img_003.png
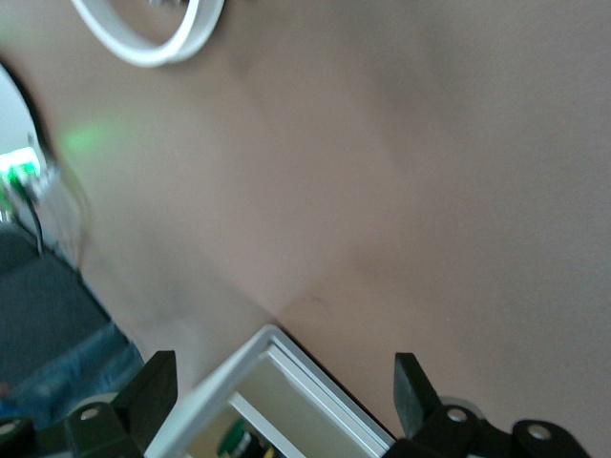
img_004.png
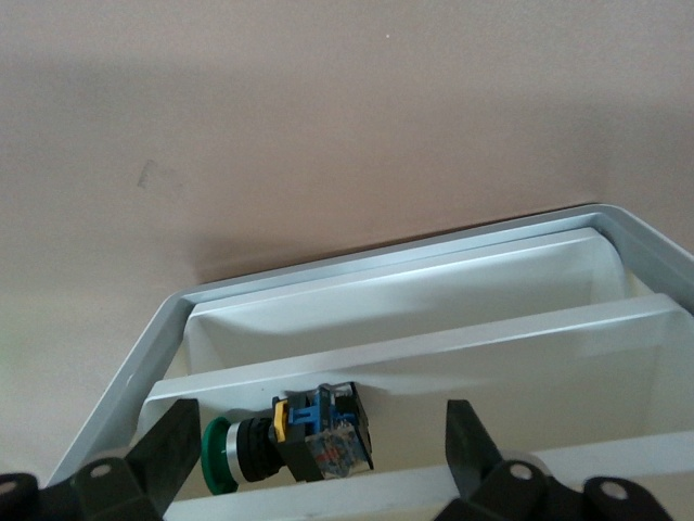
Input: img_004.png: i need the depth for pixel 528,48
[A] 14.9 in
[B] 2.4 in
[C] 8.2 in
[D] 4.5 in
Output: C
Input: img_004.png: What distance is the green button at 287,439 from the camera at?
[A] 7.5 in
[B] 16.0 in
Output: A
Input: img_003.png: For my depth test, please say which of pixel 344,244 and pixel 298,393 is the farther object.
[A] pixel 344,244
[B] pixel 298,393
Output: B
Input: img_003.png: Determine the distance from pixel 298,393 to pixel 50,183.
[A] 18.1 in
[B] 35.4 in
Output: A
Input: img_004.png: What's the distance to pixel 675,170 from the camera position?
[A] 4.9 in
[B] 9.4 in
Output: B
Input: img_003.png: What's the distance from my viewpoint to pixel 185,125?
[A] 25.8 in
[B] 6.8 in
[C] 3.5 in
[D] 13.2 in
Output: D
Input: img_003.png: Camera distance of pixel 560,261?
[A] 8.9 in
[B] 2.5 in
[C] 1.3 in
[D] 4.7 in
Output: A
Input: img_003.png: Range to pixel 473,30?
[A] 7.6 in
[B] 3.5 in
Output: A
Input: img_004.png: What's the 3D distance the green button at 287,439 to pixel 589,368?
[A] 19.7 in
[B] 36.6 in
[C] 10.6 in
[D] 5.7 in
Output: D
